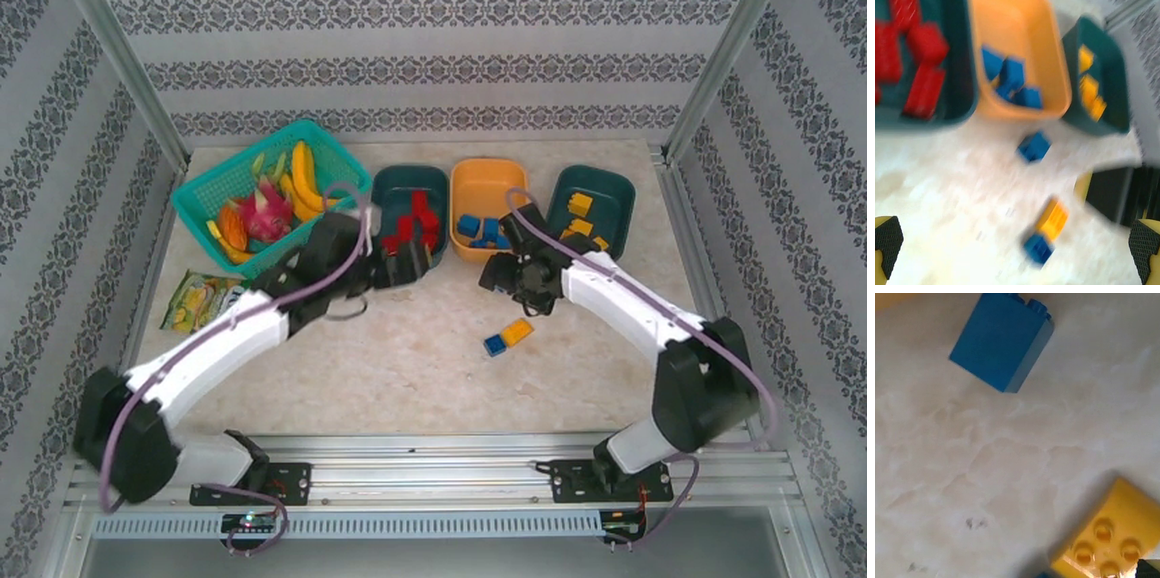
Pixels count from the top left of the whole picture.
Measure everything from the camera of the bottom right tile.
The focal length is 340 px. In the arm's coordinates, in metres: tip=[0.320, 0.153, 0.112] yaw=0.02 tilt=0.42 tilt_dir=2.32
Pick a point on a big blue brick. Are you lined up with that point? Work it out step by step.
Big blue brick: at (1001, 335)
Spot straight below the gripper: (1053, 487)
Gap right in the image ≈ -0.019 m
Gap up in the image ≈ 0.077 m
Image right, in the arm's axes = (cos(yaw), sin(yaw)) = (cos(0.02), sin(0.02)) = (1.000, 0.020)
Image up, in the arm's axes = (-sin(yaw), cos(yaw)) = (-0.020, 1.000)
Move = gap right × image right + gap up × image up = -0.019 × (1.000, 0.020) + 0.077 × (-0.020, 1.000) = (-0.021, 0.077) m
Target = tip + move = (0.320, 0.153) + (-0.021, 0.077) = (0.299, 0.230) m
Length of the move = √((-0.021)² + 0.077²) = 0.080 m
Lined up (within 0.02 m)? 0.080 ≥ 0.02, so no
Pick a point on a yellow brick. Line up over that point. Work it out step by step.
Yellow brick: at (1110, 536)
Spot straight below the gripper: (1053, 487)
Gap right in the image ≈ 0.032 m
Gap up in the image ≈ -0.019 m
Image right, in the arm's axes = (cos(yaw), sin(yaw)) = (cos(0.02), sin(0.02)) = (1.000, 0.020)
Image up, in the arm's axes = (-sin(yaw), cos(yaw)) = (-0.020, 1.000)
Move = gap right × image right + gap up × image up = 0.032 × (1.000, 0.020) + (-0.019) × (-0.020, 1.000) = (0.032, -0.018) m
Target = tip + move = (0.320, 0.153) + (0.032, -0.018) = (0.352, 0.135) m
Length of the move = √(0.032² + (-0.018)²) = 0.037 m
Lined up before the move (within 0.02 m)? 0.037 ≥ 0.02, so no
